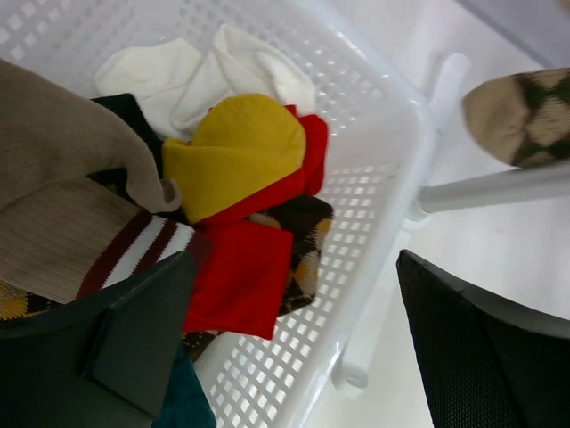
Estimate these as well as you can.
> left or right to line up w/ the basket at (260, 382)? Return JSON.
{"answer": "left"}
